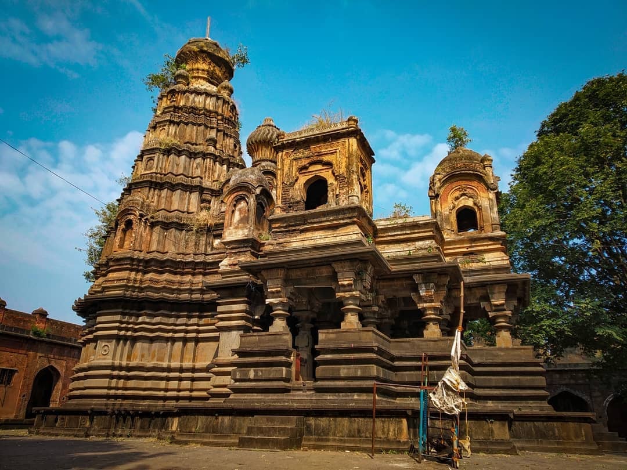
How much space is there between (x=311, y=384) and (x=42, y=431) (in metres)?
13.1

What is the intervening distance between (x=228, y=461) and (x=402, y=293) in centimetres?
893

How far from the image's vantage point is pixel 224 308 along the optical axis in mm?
18125

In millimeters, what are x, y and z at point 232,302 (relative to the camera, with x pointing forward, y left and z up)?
(18125, 3115, -2579)

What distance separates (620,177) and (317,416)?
60.1ft

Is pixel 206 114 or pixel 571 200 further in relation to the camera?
pixel 206 114

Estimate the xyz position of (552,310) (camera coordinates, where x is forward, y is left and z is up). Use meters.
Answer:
(21.36, -10.86, -3.41)

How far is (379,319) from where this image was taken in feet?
55.9

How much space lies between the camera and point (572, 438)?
11.8m

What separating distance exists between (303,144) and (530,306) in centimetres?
1286

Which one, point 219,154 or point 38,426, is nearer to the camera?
point 38,426

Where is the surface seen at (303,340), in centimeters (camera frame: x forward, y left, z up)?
(1706, 35, -384)

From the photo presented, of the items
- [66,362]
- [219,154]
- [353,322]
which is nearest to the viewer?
[353,322]

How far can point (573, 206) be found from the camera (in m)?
22.6

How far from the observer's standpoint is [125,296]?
70.6 ft

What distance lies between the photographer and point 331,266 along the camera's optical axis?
14547 mm

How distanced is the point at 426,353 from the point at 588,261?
46.6 ft

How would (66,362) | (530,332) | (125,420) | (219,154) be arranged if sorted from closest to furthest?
(125,420)
(530,332)
(219,154)
(66,362)

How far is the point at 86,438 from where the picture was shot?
17016 millimetres

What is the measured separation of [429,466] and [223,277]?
12.6 m

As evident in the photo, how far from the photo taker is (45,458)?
9.34 m

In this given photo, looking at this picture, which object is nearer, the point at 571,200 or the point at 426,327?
the point at 426,327

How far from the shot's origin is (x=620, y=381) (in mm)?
23875
